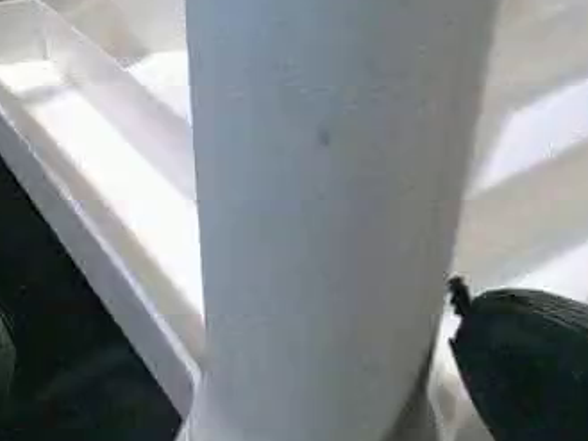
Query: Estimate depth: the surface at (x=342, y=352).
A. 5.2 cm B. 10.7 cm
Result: B.
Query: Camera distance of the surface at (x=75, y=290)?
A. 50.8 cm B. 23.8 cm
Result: B.
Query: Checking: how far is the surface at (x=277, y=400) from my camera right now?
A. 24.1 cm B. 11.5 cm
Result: B.
